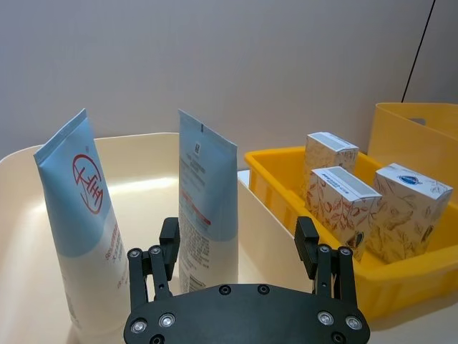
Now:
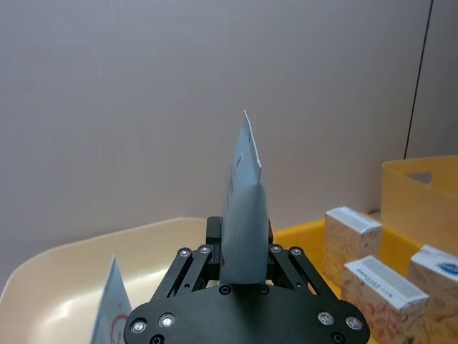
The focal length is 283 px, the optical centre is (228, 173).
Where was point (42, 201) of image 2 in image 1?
[33, 97]
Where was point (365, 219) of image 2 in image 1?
[344, 142]
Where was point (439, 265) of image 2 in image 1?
[400, 177]
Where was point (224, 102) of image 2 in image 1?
[218, 15]
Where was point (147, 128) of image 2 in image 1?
[137, 33]
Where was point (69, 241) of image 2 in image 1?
hidden
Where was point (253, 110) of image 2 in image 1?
[248, 28]
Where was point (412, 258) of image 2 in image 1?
[377, 171]
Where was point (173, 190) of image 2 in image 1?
[162, 103]
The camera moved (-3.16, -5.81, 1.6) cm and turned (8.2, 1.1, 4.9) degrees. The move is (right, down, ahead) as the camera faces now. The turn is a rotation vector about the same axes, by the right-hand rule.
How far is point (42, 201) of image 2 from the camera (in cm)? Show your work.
In image 1: (33, 97)
Lens distortion: small
With the camera's turn undone = (33, 97) rotated by (-8.2, -1.1, -4.9) degrees = (26, 155)
Shift in y = 155 - 201 = -46 px
Pixels from centre = 155 - 173 = -18 px
Depth = (focal length * move down - pixels from centre * move ahead) / shift = (283 * (-5.81) - (-18) * 1.6) / (-46) = (-1644.23 - (-28.8)) / (-46) = -1615.43 / (-46) = 35.1 cm
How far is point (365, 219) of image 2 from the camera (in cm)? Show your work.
In image 1: (344, 142)
Lens distortion: small
With the camera's turn undone = (344, 142) rotated by (-8.2, -1.1, -4.9) degrees = (336, 173)
Shift in y = 173 - 219 = -46 px
Pixels from centre = 173 - 173 = 0 px
Depth = (focal length * move down - pixels from centre * move ahead) / shift = (283 * (-5.81) - 0 * 1.6) / (-46) = (-1644.23 - 0) / (-46) = -1644.23 / (-46) = 35.7 cm
